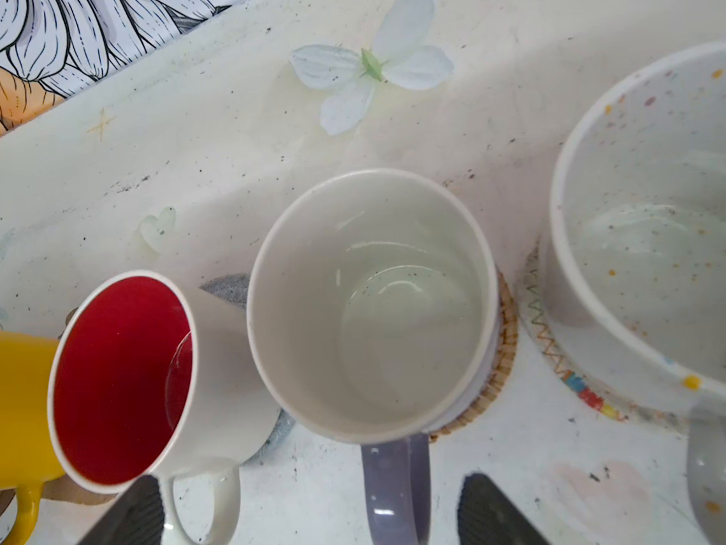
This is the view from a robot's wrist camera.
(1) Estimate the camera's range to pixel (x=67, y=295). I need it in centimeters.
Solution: 31.3 cm
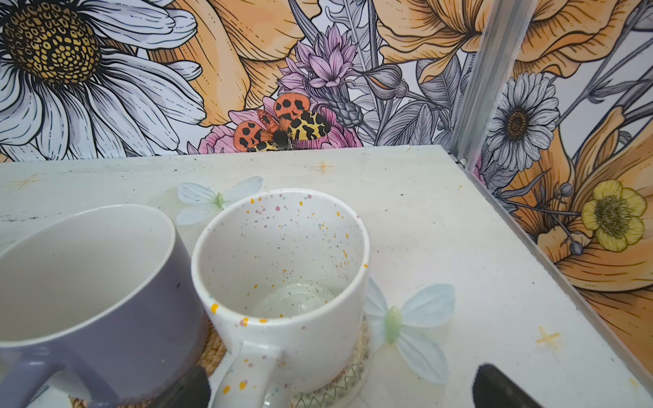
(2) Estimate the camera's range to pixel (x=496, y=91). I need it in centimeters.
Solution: 40.1 cm
